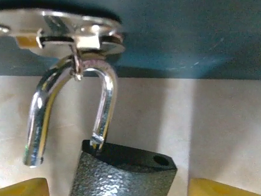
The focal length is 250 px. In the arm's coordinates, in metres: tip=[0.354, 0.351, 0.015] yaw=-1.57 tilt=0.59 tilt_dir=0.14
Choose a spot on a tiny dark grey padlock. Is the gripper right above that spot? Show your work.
Tiny dark grey padlock: pixel (120, 189)
Where the gripper would land: (119, 190)
Offset right in the picture ≈ 0.002 m
Offset up in the picture ≈ 0.004 m
Picture right, in the arm's axes = (cos(yaw), sin(yaw)) = (cos(-1.57), sin(-1.57)) = (0.001, -1.000)
Picture up, in the arm's axes = (-sin(yaw), cos(yaw)) = (1.000, 0.001)
Move = offset right × picture right + offset up × picture up = 0.002 × (0.001, -1.000) + 0.004 × (1.000, 0.001) = (0.004, -0.002) m
Goal = tip + move = (0.354, 0.351) + (0.004, -0.002) = (0.358, 0.349) m
Length of the move = √(0.004² + (-0.002)²) = 0.004 m
Lined up (within 0.02 m)? 0.004 < 0.02, so yes
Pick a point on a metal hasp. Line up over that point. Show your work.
Metal hasp: pixel (47, 27)
Where the gripper would land: (119, 190)
Offset right in the picture ≈ -0.010 m
Offset up in the picture ≈ 0.043 m
Picture right, in the arm's axes = (cos(yaw), sin(yaw)) = (cos(-1.57), sin(-1.57)) = (0.001, -1.000)
Picture up, in the arm's axes = (-sin(yaw), cos(yaw)) = (1.000, 0.001)
Move = offset right × picture right + offset up × picture up = -0.010 × (0.001, -1.000) + 0.043 × (1.000, 0.001) = (0.043, 0.010) m
Goal = tip + move = (0.354, 0.351) + (0.043, 0.010) = (0.397, 0.361) m
Length of the move = √(0.043² + 0.010²) = 0.044 m
Lined up already (within 0.02 m)? 0.044 ≥ 0.02, so no
